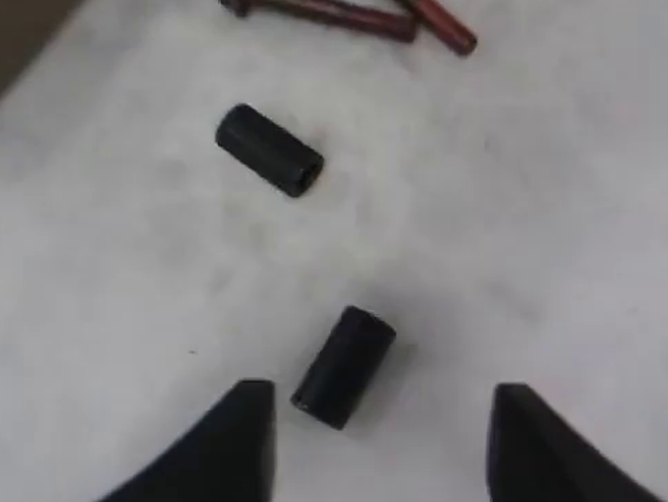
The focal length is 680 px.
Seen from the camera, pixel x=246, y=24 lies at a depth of 0.249 m.
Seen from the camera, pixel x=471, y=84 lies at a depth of 0.237 m.
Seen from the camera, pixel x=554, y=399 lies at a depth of 0.200 m.
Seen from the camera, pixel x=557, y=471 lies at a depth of 0.085 m.
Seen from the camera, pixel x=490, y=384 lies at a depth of 0.202 m.
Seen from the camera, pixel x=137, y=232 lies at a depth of 0.222 m.
